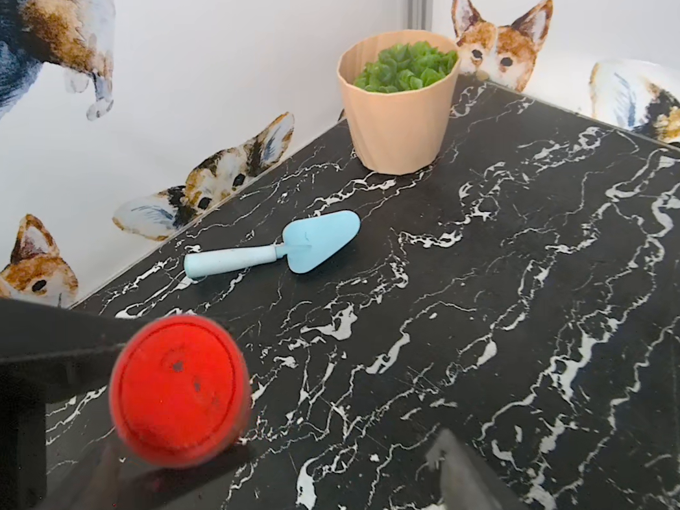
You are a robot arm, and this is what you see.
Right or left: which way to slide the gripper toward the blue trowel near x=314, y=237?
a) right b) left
a)
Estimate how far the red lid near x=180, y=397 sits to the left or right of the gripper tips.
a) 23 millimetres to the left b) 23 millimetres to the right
a)
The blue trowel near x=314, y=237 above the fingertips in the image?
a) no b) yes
b)
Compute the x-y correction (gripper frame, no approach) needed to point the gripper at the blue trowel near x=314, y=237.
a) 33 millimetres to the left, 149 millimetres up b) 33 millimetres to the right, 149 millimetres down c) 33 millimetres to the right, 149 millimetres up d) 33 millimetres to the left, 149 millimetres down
b)
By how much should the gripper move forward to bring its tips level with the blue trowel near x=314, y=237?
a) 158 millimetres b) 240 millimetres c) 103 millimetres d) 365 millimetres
d)
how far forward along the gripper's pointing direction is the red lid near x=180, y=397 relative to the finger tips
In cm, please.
0.7 centimetres
